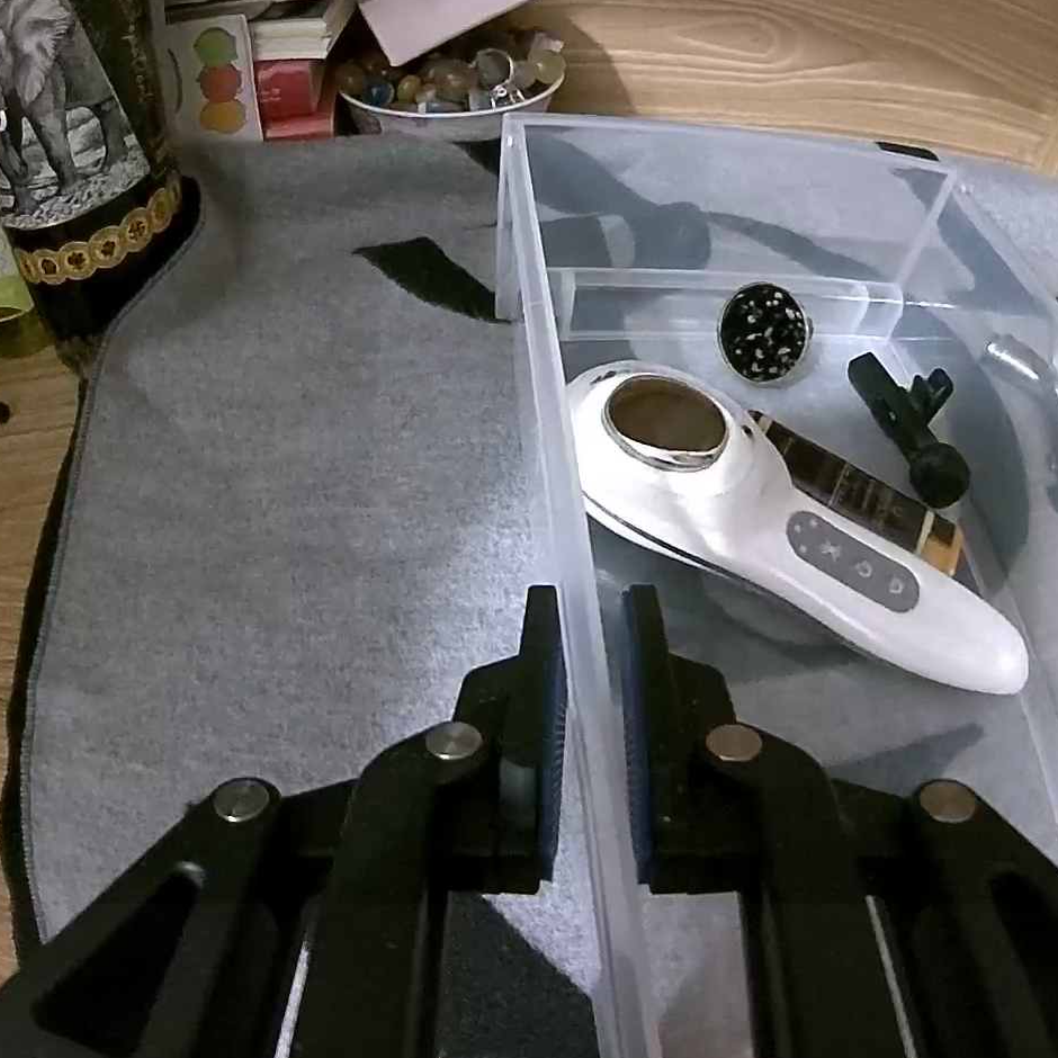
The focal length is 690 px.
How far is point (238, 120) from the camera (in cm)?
22.7
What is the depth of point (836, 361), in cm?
24.3
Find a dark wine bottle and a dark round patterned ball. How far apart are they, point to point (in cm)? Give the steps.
Dark wine bottle: pixel (68, 48), depth ≈ 12.3 cm
Dark round patterned ball: pixel (762, 328), depth ≈ 22.4 cm
Difference across the image ≈ 20.9 cm
Depth difference = 22.4 − 12.3 = 10.1 cm
Distance = √(difference across the image² + depth difference²) = √(20.9² + 10.1²) = 23.2 cm
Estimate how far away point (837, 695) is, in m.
0.167
